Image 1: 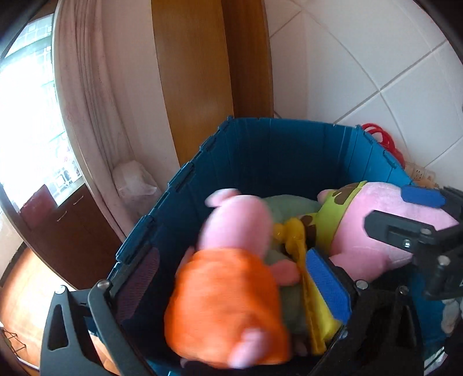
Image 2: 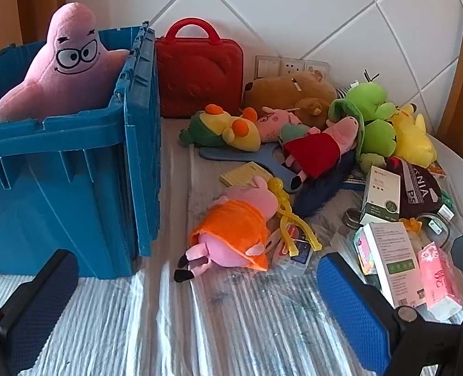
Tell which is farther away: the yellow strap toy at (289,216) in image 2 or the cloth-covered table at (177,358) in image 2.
The yellow strap toy.
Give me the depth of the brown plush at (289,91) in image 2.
78.4 cm.
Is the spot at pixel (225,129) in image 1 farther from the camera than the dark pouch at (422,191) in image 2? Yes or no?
No.
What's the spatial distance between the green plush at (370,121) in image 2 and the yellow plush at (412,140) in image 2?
13.8 cm.
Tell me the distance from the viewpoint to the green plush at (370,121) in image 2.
65.7 cm.
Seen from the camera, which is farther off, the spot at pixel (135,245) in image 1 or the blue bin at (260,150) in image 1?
The blue bin at (260,150) in image 1.
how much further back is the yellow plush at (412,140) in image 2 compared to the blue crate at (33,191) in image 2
39.0 cm.
